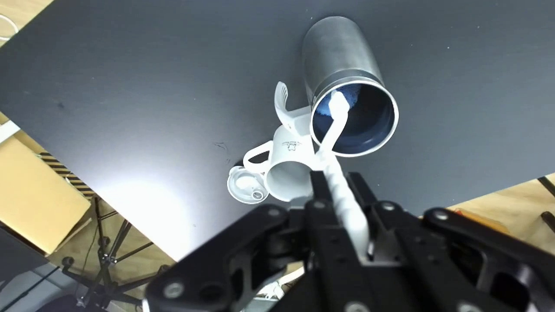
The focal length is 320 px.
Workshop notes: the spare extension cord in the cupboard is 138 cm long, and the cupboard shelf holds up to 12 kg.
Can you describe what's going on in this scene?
A black gripper is reaching over a dark tabletop, with a long white piece in front of the open mouth of a silvery cylinder lying on its side. A white mug and a few other pale items are clustered beside it. Past the table edge there is a light wooden floor with some black stand legs and a tan box-like object.
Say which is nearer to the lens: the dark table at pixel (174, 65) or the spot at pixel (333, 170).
The spot at pixel (333, 170).
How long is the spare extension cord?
The spare extension cord is 138 cm long.
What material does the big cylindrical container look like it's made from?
Its outside looks like brushed metal, probably stainless steel.
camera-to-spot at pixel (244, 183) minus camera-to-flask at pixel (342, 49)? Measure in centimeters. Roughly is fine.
28 centimetres.
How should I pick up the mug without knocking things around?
Grip it gently by its handle or rim and lift it slowly, since other items are crowded right against it.
